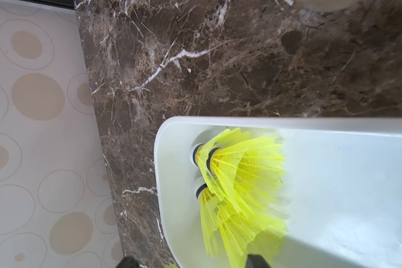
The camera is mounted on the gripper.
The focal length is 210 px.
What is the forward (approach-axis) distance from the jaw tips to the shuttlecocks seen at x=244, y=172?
Roughly 10.8 cm.

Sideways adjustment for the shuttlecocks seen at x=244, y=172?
Estimate: 4.8 cm right.

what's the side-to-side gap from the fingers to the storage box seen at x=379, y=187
It comes to 12.8 cm right.

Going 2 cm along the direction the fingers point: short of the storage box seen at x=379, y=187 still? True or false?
true

